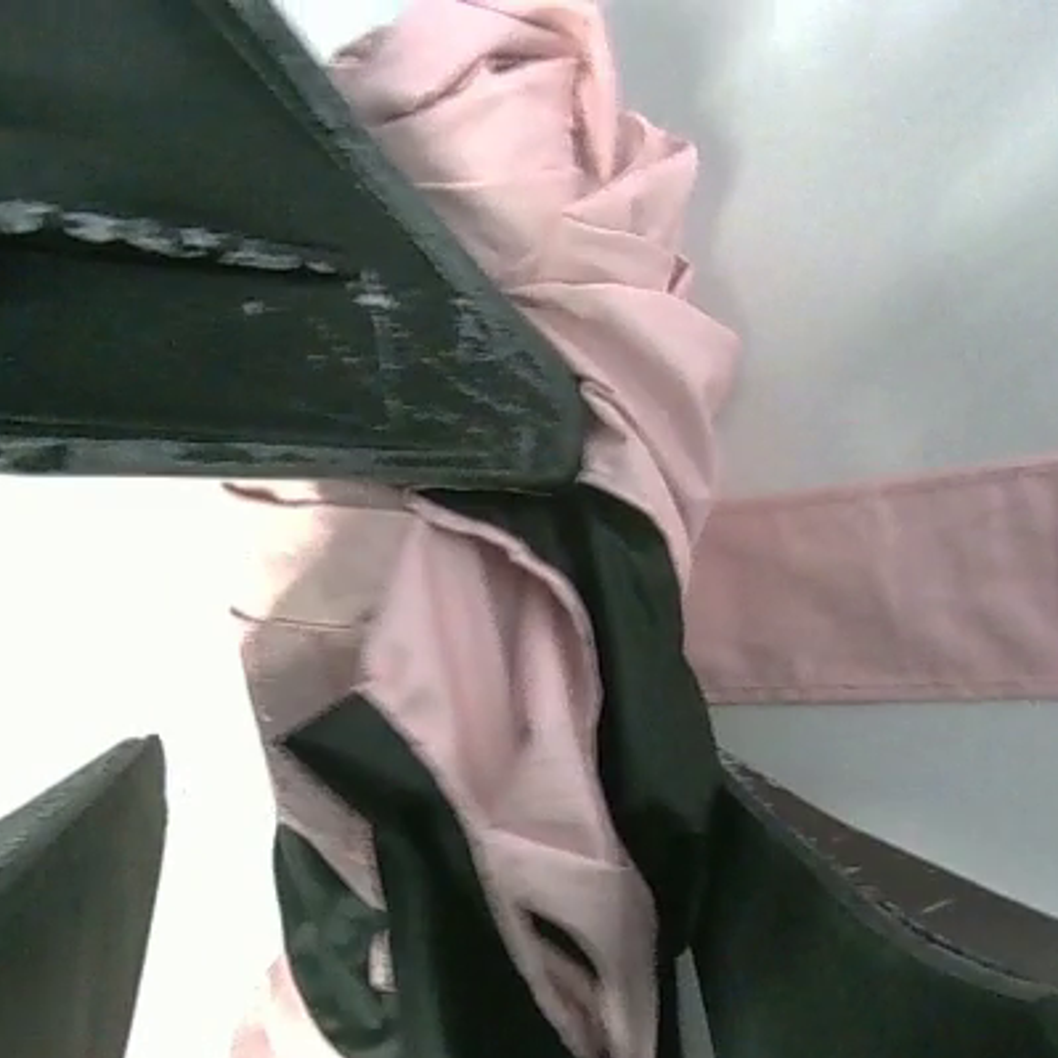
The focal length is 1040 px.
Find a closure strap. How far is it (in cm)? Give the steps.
Position in the image: (892, 571)
Endpoints: (975, 470), (980, 698)
Size in pixels = sqrt((980 - 975)^2 + (698 - 470)^2) = 228 px
True size: about 2.9 cm
Distance from the camera = focal length * true size / size in pixels = 1040 * 2.9 / 228 = 13.2 cm
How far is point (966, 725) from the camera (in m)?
0.13
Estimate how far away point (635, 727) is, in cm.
12.1
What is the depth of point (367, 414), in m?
0.11
